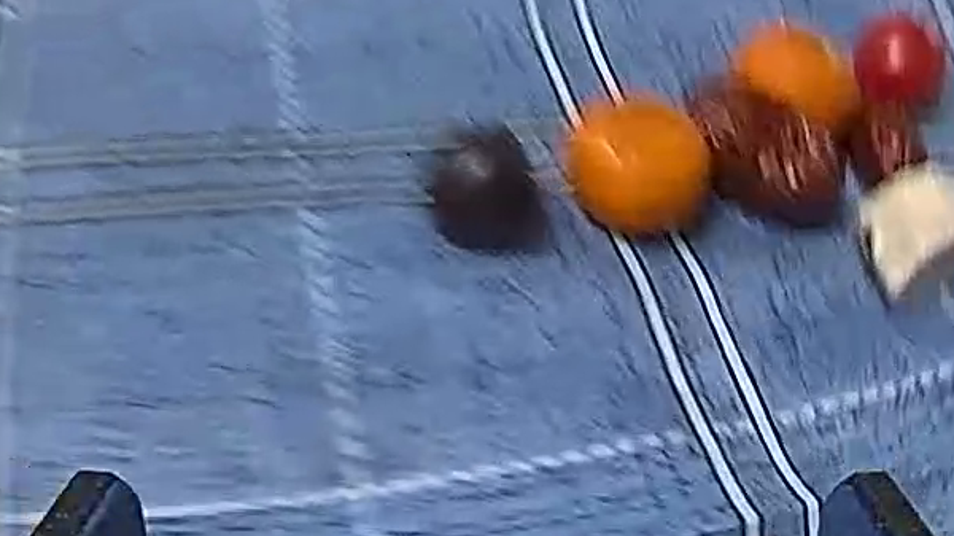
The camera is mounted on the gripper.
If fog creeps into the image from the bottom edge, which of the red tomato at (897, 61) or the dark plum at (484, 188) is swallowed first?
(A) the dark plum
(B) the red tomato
(A)
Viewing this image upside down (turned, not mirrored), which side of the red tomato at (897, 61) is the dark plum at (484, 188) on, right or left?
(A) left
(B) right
(B)
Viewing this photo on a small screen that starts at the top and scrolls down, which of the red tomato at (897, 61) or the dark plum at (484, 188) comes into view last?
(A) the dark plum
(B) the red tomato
(A)
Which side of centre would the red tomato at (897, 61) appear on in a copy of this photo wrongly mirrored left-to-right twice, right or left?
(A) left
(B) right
(B)
